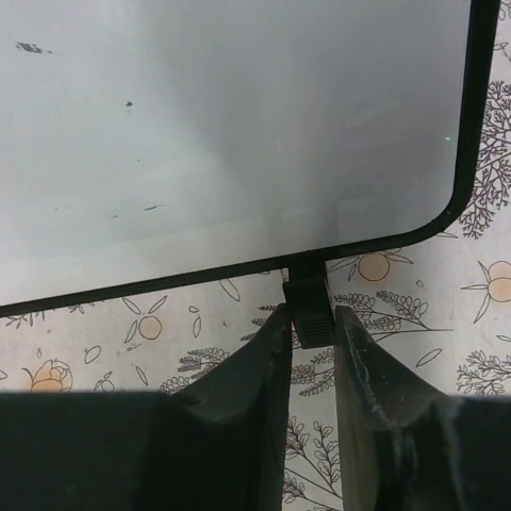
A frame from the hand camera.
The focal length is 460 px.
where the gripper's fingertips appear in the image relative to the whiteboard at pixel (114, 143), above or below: below
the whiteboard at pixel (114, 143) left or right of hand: left
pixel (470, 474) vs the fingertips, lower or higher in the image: lower
